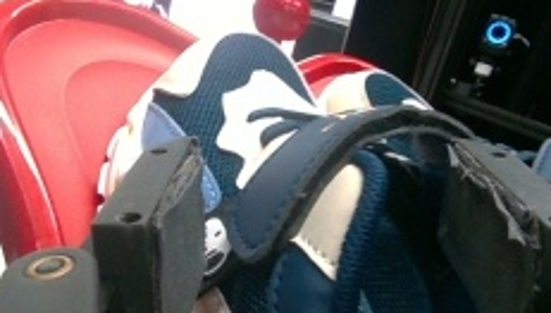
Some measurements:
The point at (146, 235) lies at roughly 8 cm from the camera.
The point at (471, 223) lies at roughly 10 cm from the camera.
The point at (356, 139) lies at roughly 11 cm from the camera.
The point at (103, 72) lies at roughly 23 cm from the camera.
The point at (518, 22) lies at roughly 133 cm from the camera.
